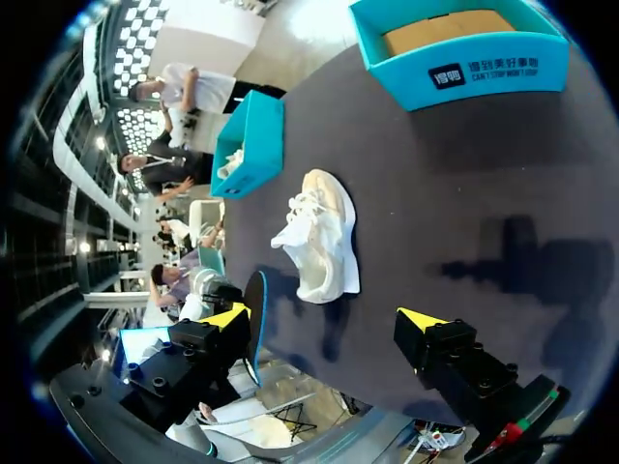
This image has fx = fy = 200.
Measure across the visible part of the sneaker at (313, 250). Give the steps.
Actual span ≈ 27.1 cm
Edge pixels: (309, 172), (317, 304)
Span in pixels = √((317 − 309)² + (304 − 172)²) = 132 px
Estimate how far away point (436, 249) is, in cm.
29.9
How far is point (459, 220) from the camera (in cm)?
27.0
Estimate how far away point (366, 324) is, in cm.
39.6
